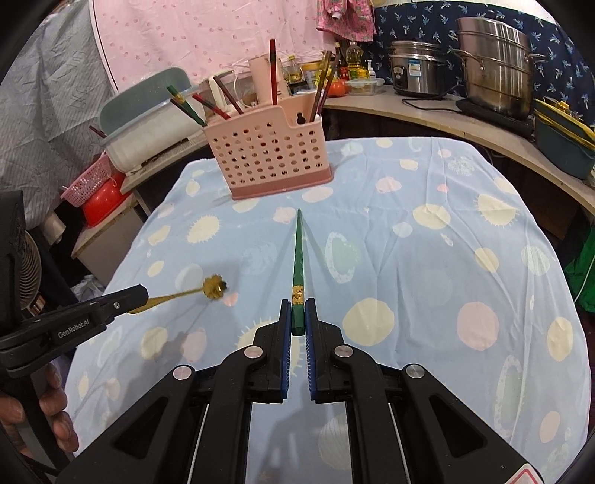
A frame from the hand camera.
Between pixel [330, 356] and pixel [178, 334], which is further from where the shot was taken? Pixel [178, 334].
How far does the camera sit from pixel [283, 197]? Approx. 0.360 meters.
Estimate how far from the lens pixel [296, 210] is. Approx. 0.329 meters.
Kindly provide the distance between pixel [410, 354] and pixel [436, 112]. Approx. 0.712 meters.
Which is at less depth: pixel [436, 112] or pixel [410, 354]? Pixel [410, 354].
